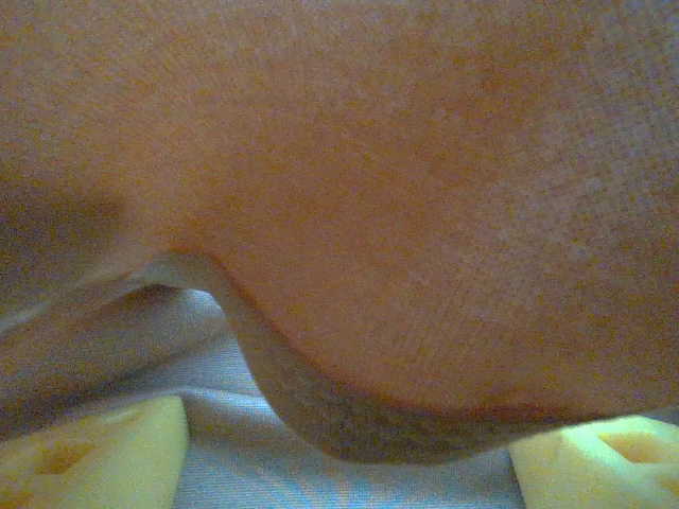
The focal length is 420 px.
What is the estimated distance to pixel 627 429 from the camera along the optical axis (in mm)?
72

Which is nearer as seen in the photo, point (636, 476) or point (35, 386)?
point (636, 476)

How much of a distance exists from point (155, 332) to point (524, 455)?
0.088 metres

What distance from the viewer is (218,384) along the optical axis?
0.100 metres

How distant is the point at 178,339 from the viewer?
0.334ft

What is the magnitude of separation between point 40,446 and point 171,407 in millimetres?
23

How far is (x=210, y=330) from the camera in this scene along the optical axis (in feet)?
0.341

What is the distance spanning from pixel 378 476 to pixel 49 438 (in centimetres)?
6.7

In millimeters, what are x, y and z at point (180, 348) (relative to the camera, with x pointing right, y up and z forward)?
(-40, -23, 102)

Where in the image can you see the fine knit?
(371, 159)

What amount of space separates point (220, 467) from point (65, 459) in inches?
1.28

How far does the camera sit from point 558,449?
0.073m

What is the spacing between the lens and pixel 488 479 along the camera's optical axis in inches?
3.77

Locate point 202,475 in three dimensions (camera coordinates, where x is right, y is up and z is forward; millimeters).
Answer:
(-31, -50, 93)

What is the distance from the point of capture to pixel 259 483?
0.307ft

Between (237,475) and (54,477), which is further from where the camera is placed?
(237,475)

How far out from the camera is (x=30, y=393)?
0.091m

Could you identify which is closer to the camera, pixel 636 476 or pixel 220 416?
pixel 636 476
